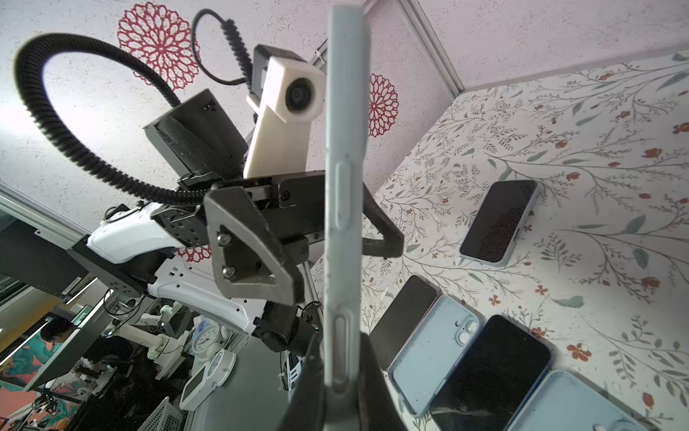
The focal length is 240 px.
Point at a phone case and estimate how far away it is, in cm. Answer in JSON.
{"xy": [429, 356], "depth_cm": 34.3}
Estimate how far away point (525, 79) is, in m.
0.56
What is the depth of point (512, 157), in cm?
45.4
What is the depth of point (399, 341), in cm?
38.5
